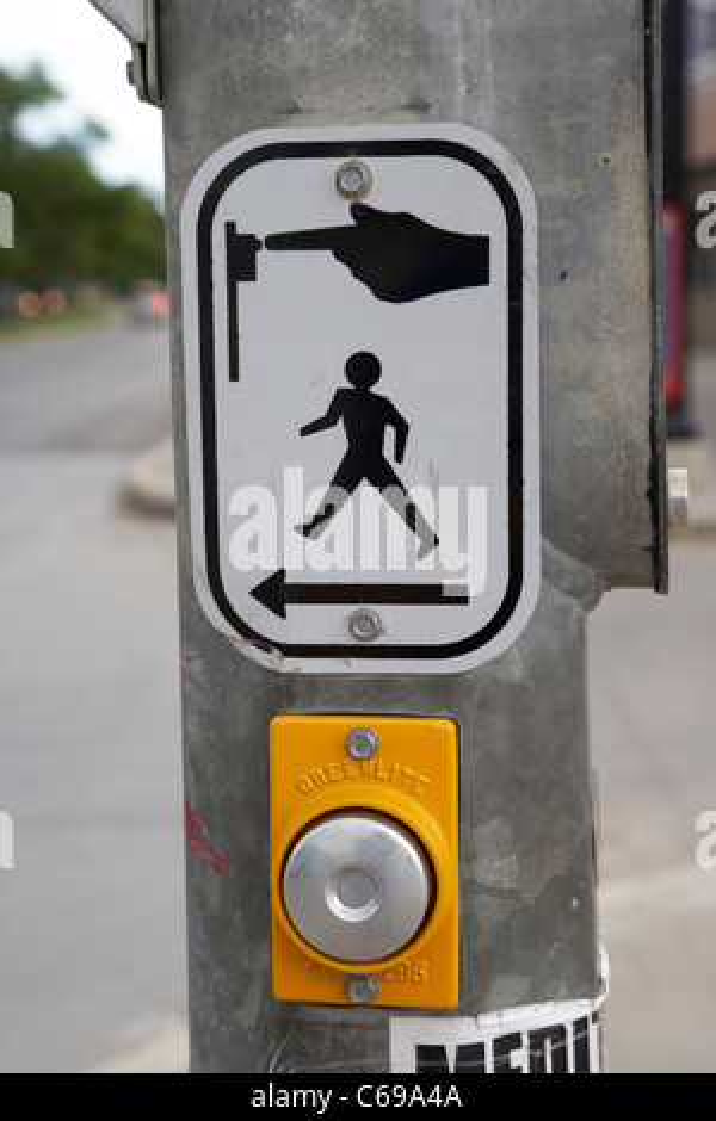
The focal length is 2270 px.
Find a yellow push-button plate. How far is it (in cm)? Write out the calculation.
Pixel: (392, 797)
Edge pixels: (361, 714), (378, 1005)
Apparent size = √((378 − 361)² + (1005 − 714)²) = 291 px
True size ≈ 11.3 cm
Distance from the camera = focal length × true size ÷ apparent size = 2270 × 11.3 ÷ 291 = 88.1 cm
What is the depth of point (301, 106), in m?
0.87
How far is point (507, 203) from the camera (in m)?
0.86
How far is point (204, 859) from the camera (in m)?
0.93
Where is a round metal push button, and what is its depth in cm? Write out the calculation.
Pixel: (356, 886)
Edge pixels: (349, 814), (366, 962)
Apparent size = √((366 − 349)² + (962 − 814)²) = 149 px
True size ≈ 5.6 cm
Distance from the camera = focal length × true size ÷ apparent size = 2270 × 5.6 ÷ 149 = 85.3 cm
